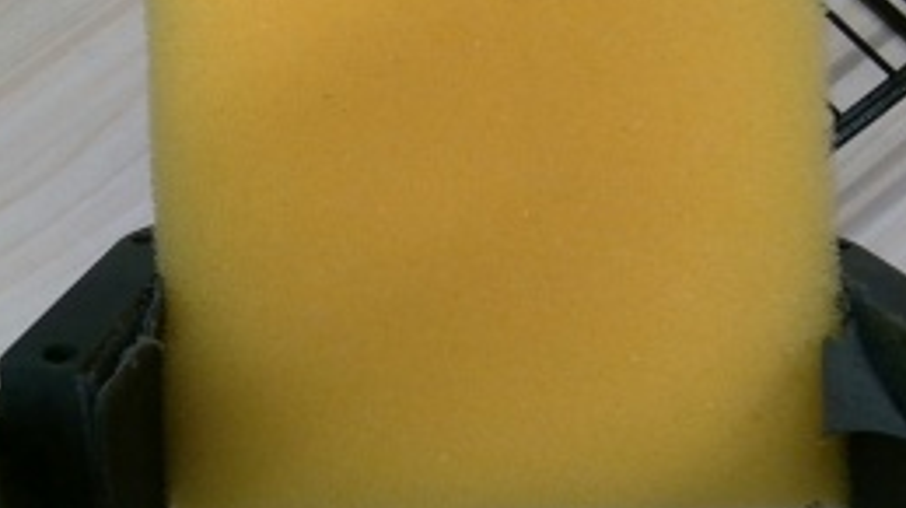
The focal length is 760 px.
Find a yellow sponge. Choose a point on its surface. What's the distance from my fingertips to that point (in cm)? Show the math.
Where the fingertips would meet: at (485, 271), depth ≈ 11.2 cm
Yellow sponge: at (491, 113), depth ≈ 7.7 cm
Ahead = object depth − fingertip depth = 7.7 − 11.2 = -3.5 cm
Right of the fingertips ≈ -0.3 cm
Down from the fingertips ≈ -1.8 cm
Total distance = √(ahead² + right² + down²) = √((-3.5)² + (-0.3)² + (-1.8)²) = 3.9 cm
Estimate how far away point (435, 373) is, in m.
0.077
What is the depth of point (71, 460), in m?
0.067
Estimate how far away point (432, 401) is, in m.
0.077
